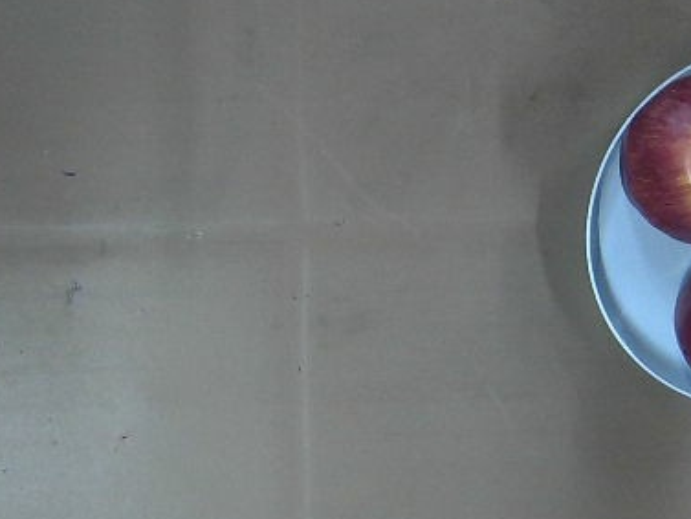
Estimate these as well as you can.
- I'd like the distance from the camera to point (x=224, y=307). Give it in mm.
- 441 mm
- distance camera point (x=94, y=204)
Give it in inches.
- 17 in
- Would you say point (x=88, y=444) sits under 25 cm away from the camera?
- Nope
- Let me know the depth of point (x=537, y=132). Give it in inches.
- 18 in
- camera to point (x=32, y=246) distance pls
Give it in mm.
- 430 mm
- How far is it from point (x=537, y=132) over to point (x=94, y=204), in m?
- 0.23 m
